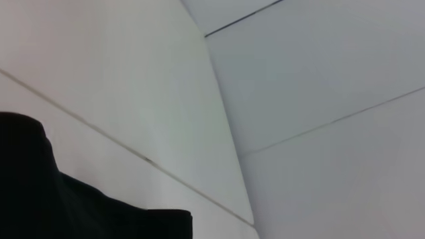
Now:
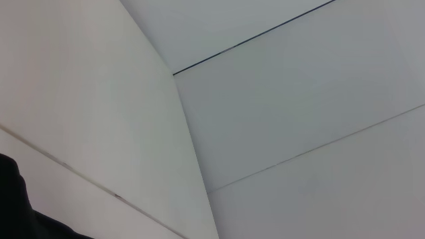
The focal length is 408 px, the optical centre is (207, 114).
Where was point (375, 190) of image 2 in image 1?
[416, 159]
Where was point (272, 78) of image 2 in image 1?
[309, 39]
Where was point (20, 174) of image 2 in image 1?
[46, 136]
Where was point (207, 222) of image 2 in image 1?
[238, 187]
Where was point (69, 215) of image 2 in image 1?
[98, 179]
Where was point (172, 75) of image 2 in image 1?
[204, 37]
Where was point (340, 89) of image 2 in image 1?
[382, 51]
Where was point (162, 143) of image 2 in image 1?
[192, 106]
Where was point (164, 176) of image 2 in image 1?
[194, 140]
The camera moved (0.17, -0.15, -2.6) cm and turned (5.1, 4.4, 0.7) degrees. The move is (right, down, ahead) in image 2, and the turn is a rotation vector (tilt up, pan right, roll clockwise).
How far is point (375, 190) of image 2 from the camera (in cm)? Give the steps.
In image 1: (416, 159)
Lens distortion: small
Corrected for the turn = (416, 159) rotated by (-5.1, -4.4, -0.7) degrees = (381, 192)
Disparity in x = 381 - 375 = 6 px, too small to triangulate
Estimated depth ≈ 90.8 cm
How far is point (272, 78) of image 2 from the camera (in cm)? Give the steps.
In image 1: (309, 39)
Lens distortion: small
Corrected for the turn = (309, 39) rotated by (-5.1, -4.4, -0.7) degrees = (275, 76)
Disparity in x = 275 - 272 = 3 px, too small to triangulate
Estimated depth ≈ 112.2 cm
